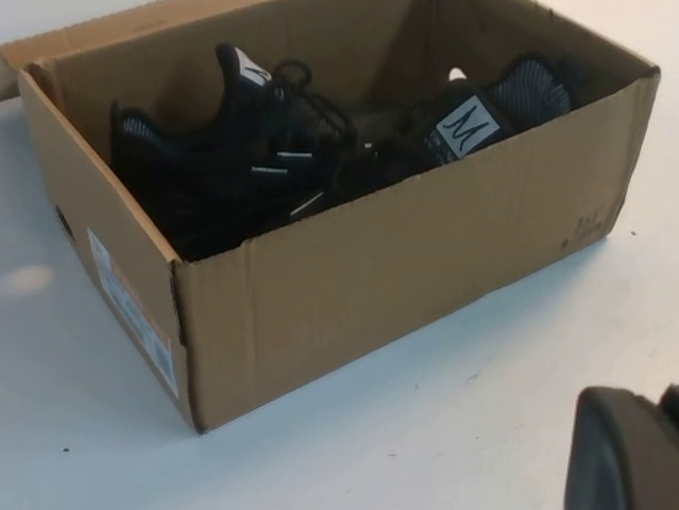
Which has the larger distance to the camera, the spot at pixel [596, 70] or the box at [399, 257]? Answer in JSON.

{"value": "spot at pixel [596, 70]"}

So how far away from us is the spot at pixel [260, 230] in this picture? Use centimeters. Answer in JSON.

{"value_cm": 56.3}

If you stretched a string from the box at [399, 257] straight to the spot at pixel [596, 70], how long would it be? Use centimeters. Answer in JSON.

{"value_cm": 18.5}

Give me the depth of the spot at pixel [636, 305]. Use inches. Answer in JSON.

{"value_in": 21.9}

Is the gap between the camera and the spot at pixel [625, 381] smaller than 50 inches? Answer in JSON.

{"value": true}

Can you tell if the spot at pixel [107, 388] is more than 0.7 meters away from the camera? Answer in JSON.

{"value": false}

